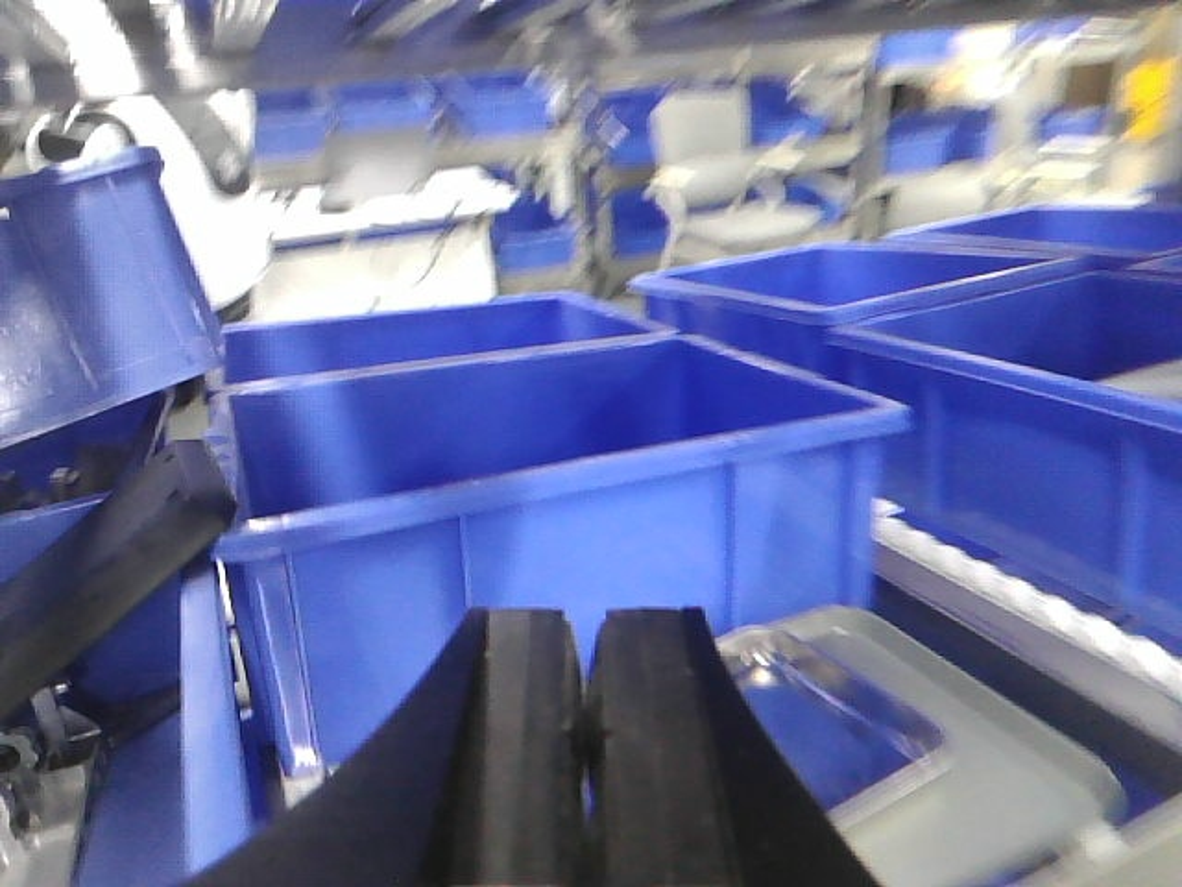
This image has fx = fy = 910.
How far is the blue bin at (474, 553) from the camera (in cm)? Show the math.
Actual size ≈ 45.8 cm
Endpoints: (232, 586), (869, 500)
Size in the image = √((869 - 232)² + (586 - 500)²) = 643 px
Depth = focal length · actual size / size in the image = 910 · 45.8 / 643 = 64.8 cm
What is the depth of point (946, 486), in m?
0.836
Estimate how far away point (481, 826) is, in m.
0.079
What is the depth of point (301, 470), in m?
0.869
